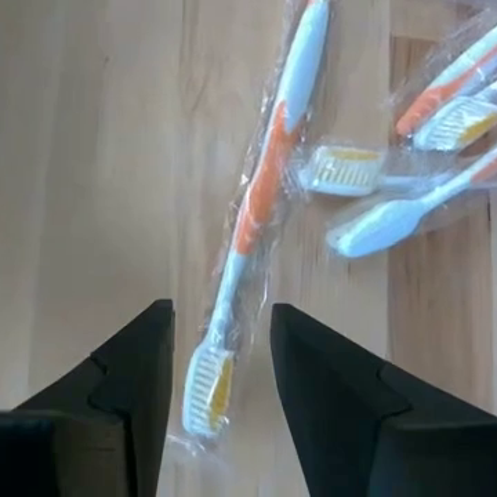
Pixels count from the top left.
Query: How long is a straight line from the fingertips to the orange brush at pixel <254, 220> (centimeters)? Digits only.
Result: 7.1
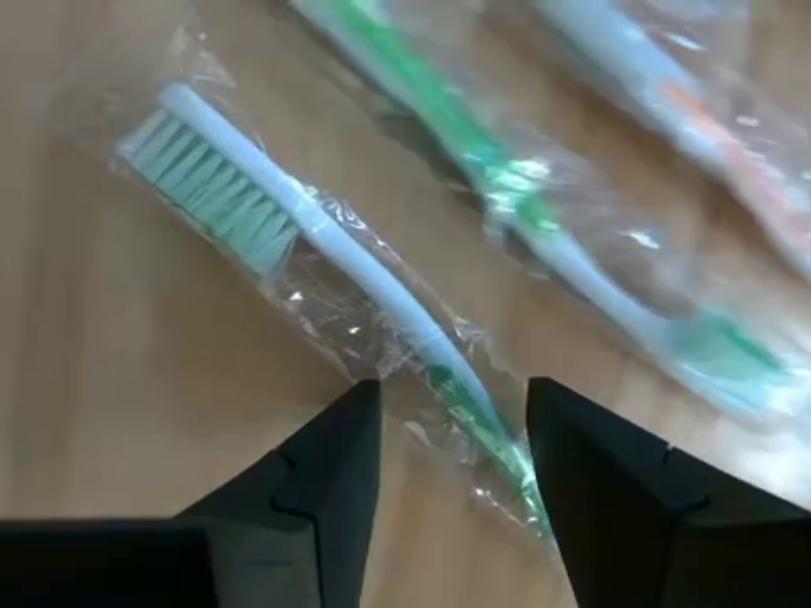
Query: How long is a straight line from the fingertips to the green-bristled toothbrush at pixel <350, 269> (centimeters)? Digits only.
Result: 3.4
